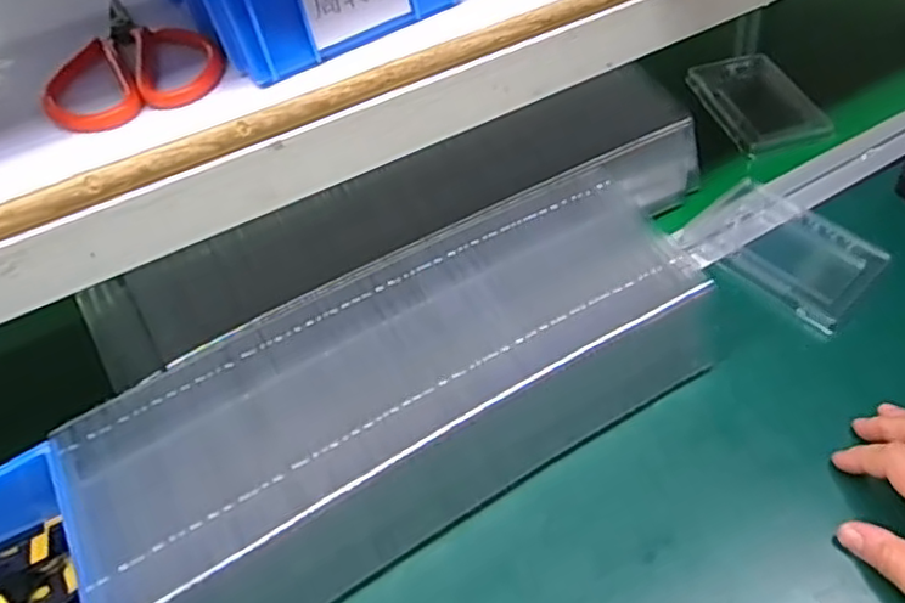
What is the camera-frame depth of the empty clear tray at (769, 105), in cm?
70.0
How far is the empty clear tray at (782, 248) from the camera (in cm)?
56.9
